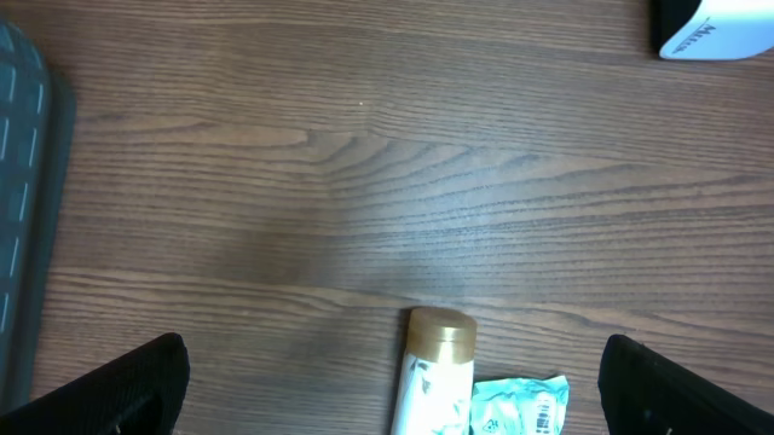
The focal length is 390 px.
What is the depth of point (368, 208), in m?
0.31
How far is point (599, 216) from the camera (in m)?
0.32
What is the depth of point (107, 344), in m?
0.30
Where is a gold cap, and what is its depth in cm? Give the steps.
Position in the image: (442, 330)
Edge pixels: (409, 332), (475, 339)
Apparent size = √((475 - 409)² + (339 - 332)²) = 66 px
Real size ≈ 4.5 cm
Distance = focal length × real size / apparent size = 390 × 4.5 / 66 = 26.6 cm
